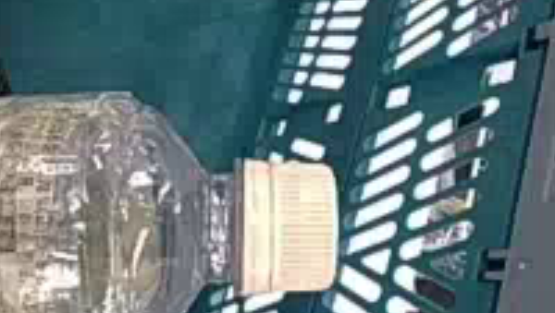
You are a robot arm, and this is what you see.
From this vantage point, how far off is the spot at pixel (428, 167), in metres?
0.266 m
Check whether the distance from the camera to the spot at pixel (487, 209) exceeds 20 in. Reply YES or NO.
NO
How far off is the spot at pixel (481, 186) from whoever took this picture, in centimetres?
23.7 cm
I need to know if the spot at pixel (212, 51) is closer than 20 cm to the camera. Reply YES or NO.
NO
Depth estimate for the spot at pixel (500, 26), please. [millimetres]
269 mm
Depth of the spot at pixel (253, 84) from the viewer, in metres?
0.413 m
